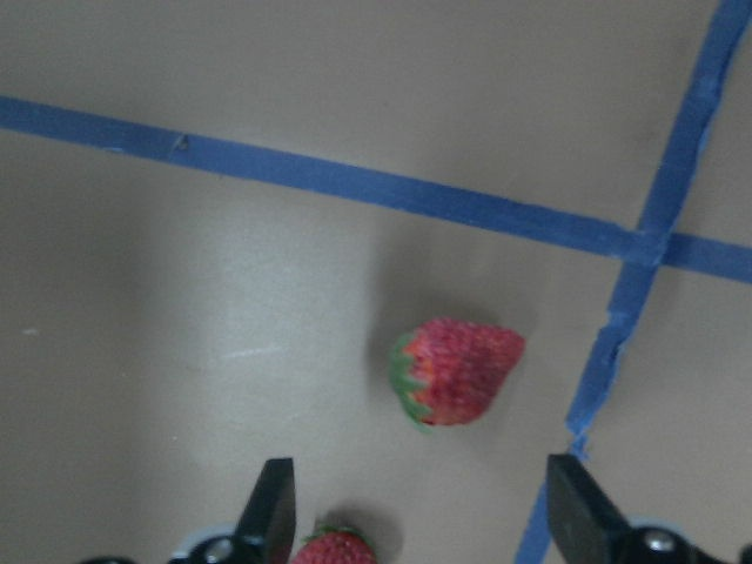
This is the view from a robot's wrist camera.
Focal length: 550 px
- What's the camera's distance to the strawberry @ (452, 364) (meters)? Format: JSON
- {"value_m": 0.150}
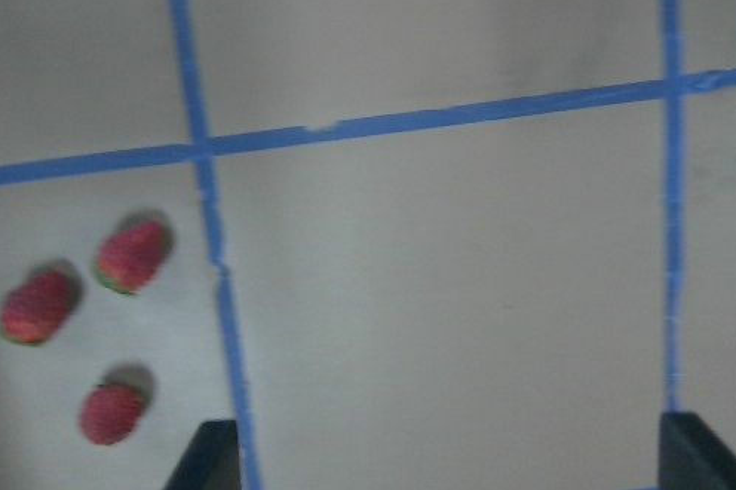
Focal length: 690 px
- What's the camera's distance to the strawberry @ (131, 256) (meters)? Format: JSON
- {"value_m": 0.336}
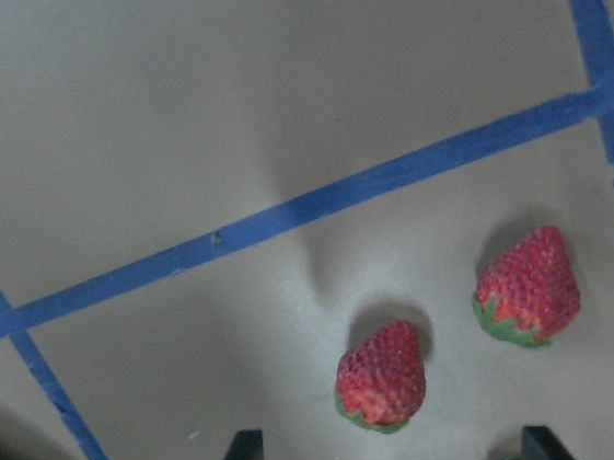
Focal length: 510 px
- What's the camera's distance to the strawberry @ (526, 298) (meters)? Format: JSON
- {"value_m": 0.151}
